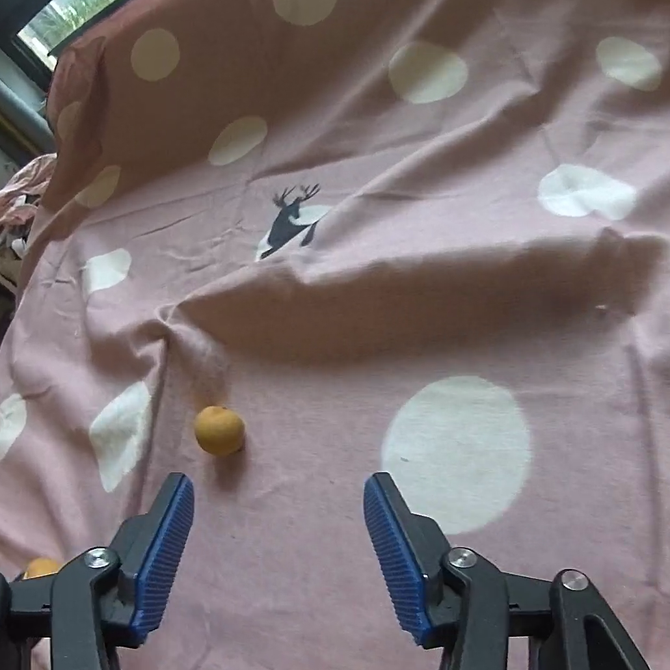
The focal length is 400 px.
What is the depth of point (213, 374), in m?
0.23
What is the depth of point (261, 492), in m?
0.20
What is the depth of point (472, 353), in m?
0.17
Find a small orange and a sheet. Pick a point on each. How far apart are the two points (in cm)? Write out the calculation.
Small orange: pixel (219, 430), depth ≈ 19.7 cm
Sheet: pixel (476, 296), depth ≈ 16.5 cm
Offset across the image ≈ 13.5 cm
Depth offset = 19.7 − 16.5 = 3.2 cm
Straight-line distance = √(offset across the image² + depth offset²) = √(13.5² + 3.2²) = 13.9 cm
